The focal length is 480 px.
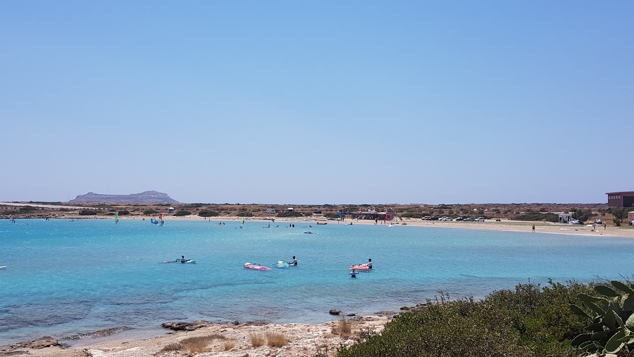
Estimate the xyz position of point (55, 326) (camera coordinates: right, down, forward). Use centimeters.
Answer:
(-1059, 601, 1915)

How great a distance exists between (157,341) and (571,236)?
232 feet

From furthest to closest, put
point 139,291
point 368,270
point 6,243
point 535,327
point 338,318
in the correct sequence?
point 6,243, point 368,270, point 139,291, point 338,318, point 535,327

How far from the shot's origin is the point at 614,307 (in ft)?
23.3

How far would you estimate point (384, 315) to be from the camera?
64.6 feet

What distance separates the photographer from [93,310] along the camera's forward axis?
2232 centimetres

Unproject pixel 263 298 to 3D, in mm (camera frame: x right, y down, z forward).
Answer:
(-2838, 6404, 25141)

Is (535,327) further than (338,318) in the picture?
No

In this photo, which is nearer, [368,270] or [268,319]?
[268,319]

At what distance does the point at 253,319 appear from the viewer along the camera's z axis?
20.0 m

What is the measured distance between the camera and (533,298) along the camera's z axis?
977cm

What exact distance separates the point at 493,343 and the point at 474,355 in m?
0.40

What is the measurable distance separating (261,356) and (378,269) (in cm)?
2498

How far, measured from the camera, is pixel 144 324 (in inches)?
764

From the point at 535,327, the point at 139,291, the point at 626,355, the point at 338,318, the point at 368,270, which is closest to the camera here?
the point at 626,355

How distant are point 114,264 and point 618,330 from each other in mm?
40131

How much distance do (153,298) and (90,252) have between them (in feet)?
96.2

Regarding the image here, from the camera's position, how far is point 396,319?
8908 mm

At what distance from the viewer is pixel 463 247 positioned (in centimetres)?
5570

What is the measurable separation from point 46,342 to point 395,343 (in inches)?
591

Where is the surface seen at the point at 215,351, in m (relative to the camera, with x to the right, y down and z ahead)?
(-2.96, 5.07, 13.76)

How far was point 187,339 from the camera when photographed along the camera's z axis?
50.6 ft

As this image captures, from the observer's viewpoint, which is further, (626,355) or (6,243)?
(6,243)
